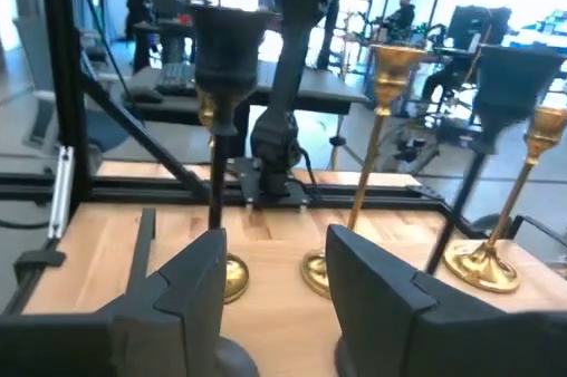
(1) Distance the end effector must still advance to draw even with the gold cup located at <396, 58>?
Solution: Roughly 14.5 centimeters
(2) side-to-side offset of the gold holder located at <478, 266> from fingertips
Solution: 20.8 centimeters right
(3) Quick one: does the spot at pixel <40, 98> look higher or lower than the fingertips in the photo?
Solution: Higher
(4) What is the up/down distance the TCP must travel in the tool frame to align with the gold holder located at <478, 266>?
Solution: 14.0 centimeters down
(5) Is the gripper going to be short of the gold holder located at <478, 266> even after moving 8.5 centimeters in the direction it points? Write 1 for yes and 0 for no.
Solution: 1
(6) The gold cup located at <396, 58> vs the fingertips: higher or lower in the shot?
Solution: Higher
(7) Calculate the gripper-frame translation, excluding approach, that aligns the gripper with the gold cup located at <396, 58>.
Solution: 8.5 centimeters right, 4.7 centimeters up
